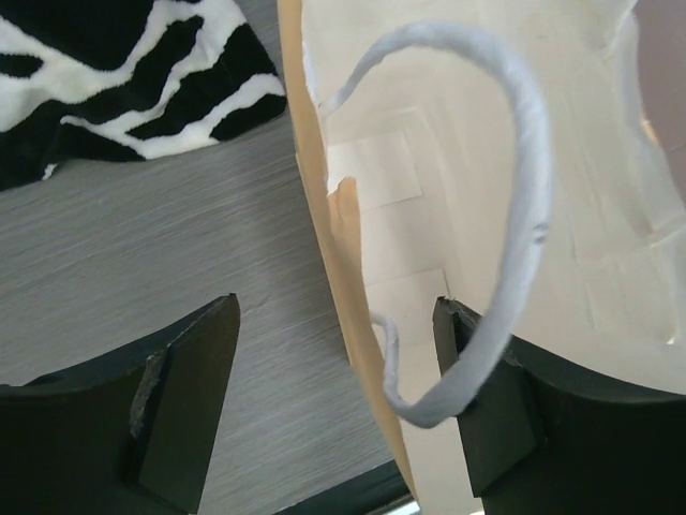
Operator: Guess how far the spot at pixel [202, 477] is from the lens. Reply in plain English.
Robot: From the viewpoint of this photo, the spot at pixel [202, 477] is 11.3 cm away.
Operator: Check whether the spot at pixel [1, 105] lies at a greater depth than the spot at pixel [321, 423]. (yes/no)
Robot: No
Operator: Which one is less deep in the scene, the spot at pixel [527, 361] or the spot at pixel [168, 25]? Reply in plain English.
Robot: The spot at pixel [527, 361] and the spot at pixel [168, 25] differ in depth, and the closer of them is the spot at pixel [527, 361].
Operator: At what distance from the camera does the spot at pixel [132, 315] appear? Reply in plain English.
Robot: The spot at pixel [132, 315] sits 38.8 cm from the camera.
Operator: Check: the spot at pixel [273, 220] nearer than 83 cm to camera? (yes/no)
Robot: Yes
